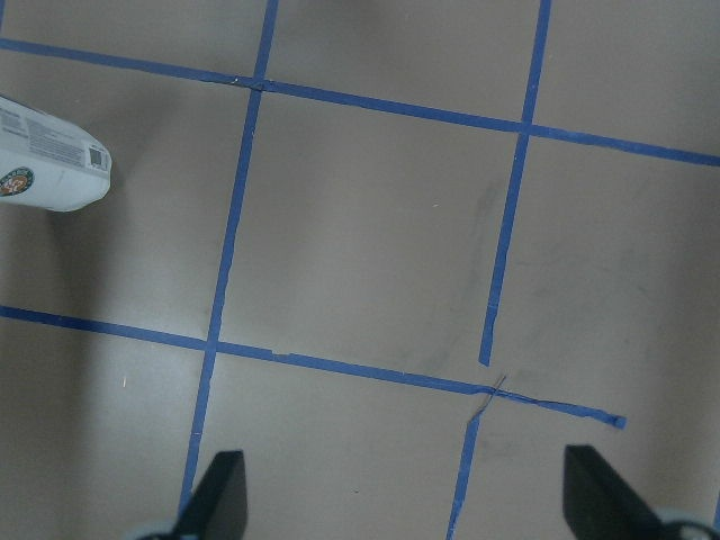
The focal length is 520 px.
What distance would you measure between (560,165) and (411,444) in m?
0.284

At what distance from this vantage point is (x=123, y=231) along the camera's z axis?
18.49 inches

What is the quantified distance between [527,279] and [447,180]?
0.374 ft

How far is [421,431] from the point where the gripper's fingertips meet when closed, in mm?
327

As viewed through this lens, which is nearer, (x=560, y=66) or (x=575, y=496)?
(x=575, y=496)

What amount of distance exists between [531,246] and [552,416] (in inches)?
6.10

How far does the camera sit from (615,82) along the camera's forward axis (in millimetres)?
464

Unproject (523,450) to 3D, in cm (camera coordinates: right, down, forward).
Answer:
(14.7, 16.2, 47.3)

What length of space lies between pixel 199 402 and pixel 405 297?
0.685 ft

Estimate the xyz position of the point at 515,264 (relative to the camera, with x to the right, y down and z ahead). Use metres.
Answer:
(0.138, -0.006, 0.469)

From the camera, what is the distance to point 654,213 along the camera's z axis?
467 millimetres

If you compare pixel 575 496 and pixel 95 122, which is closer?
pixel 575 496

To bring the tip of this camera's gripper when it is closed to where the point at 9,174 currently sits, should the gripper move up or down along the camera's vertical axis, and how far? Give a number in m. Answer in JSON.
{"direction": "up", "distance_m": 0.123}

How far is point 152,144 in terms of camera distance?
0.468 m

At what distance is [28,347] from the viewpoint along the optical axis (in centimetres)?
47.2

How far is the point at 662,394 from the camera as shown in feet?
1.544

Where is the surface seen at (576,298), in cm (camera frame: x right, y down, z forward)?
(19.3, 2.4, 46.9)

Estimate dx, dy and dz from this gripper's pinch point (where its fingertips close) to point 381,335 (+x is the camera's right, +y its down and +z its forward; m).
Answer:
(0.006, 0.000, 0.310)

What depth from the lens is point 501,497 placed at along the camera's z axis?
0.474m

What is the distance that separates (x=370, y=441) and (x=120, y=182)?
324 millimetres

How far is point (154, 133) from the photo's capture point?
0.467 m

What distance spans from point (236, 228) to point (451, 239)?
0.633 feet

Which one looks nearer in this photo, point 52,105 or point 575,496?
point 575,496

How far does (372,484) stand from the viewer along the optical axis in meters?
0.474

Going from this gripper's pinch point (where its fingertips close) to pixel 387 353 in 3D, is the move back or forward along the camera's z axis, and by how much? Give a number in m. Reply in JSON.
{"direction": "forward", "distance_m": 0.311}
